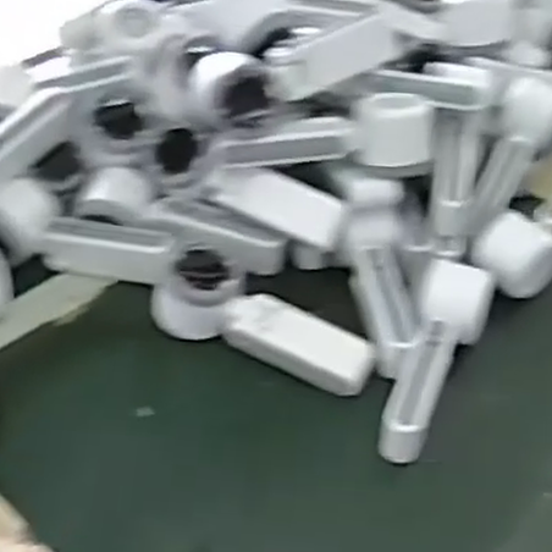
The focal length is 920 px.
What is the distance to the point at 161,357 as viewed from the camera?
67.9 cm

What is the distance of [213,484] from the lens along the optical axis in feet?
1.978

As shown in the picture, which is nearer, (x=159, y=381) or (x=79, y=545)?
(x=79, y=545)

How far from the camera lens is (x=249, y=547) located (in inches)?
22.46

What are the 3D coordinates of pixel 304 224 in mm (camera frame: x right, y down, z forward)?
(22, -40, 712)

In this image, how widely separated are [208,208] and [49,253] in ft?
0.433

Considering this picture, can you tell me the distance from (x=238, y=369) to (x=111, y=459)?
11.1 cm

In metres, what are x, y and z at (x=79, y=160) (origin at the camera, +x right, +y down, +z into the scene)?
(-0.164, -0.097, 0.776)

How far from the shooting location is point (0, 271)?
2.339ft

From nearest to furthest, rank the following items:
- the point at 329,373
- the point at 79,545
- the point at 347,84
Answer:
the point at 79,545 → the point at 329,373 → the point at 347,84

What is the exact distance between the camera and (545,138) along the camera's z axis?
783 millimetres

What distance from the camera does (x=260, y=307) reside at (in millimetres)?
682

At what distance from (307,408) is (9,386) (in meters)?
0.212

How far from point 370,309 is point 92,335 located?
0.211 meters

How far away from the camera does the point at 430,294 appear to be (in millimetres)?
670

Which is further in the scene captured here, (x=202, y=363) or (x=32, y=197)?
(x=32, y=197)

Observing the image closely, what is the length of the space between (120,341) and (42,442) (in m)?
0.101

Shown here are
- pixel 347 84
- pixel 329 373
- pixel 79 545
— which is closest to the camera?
pixel 79 545

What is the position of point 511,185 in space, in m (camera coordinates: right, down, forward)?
(0.197, -0.076, 0.758)

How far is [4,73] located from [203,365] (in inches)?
13.59

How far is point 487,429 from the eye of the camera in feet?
2.074

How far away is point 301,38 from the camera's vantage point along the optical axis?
720 mm
